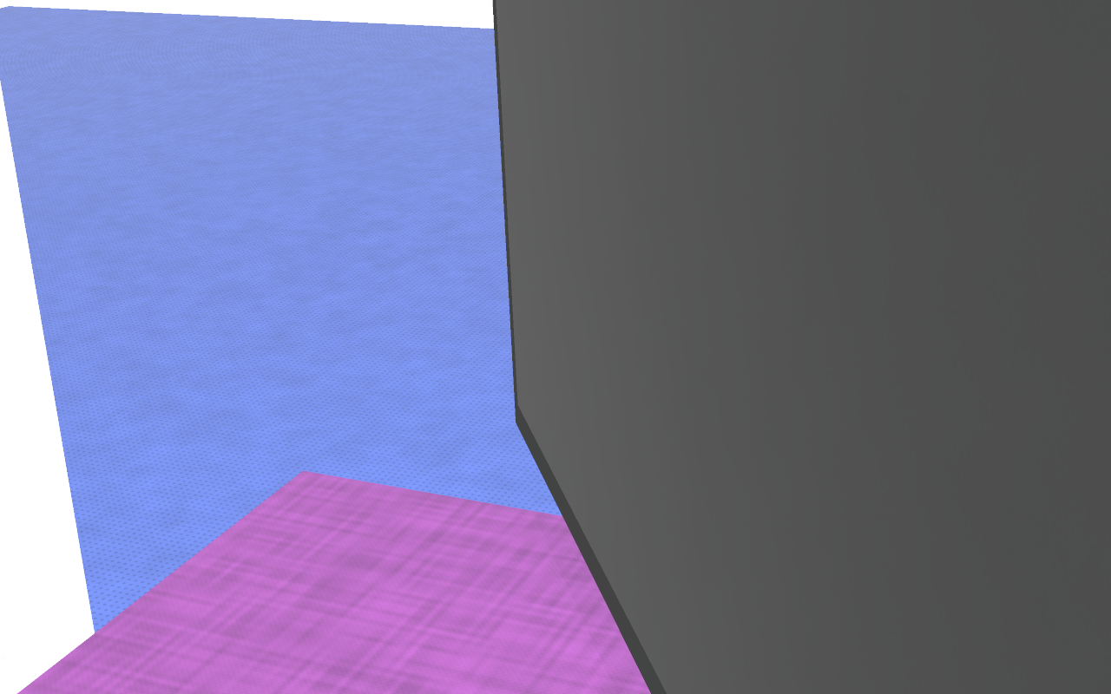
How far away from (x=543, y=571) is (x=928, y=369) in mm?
422

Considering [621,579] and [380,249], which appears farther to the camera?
[380,249]

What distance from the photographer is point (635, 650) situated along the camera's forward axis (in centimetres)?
44.3

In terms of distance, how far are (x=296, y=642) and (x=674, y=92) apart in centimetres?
32.9

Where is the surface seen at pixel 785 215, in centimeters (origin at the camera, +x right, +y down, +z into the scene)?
(4.0, -2.3, 28.2)

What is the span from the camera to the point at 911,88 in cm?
22.6

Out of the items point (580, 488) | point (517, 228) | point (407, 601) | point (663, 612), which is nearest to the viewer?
point (663, 612)

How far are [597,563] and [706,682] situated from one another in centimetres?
11.1

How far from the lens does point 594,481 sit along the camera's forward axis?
467 mm

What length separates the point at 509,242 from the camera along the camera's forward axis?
558 millimetres

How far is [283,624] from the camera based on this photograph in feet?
2.008

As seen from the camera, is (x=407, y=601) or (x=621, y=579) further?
(x=407, y=601)

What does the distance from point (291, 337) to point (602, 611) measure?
7.247 feet

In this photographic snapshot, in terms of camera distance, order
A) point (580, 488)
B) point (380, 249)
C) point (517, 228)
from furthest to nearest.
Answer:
point (380, 249), point (517, 228), point (580, 488)

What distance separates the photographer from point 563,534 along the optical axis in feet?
2.191

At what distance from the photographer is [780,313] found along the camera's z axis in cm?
29.1

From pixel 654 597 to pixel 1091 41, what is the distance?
0.836 ft

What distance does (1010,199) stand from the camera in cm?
20.1

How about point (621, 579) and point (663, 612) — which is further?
point (621, 579)

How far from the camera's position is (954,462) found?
22.7cm

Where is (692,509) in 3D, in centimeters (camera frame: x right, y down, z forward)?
(3.1, 3.7, 36.6)

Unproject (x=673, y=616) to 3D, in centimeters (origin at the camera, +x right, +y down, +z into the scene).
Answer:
(2.9, 6.5, 39.5)

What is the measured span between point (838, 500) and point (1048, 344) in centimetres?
8.3
